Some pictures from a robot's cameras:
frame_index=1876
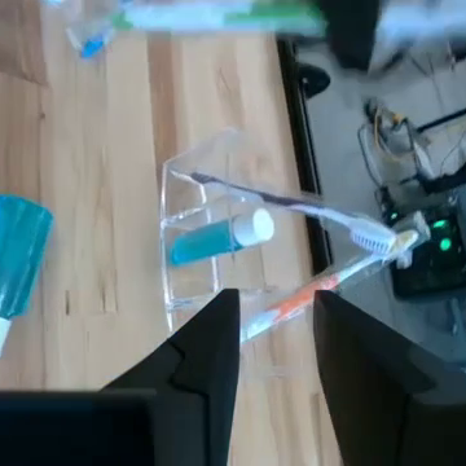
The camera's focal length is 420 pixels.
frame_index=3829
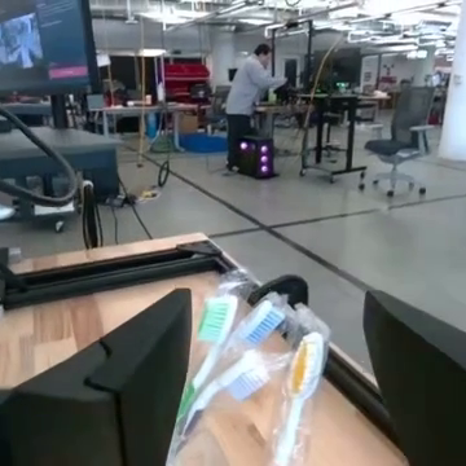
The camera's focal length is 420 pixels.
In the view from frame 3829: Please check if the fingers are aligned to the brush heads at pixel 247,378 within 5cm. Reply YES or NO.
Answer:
NO
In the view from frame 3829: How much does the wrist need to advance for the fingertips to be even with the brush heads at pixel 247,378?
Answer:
6.9cm
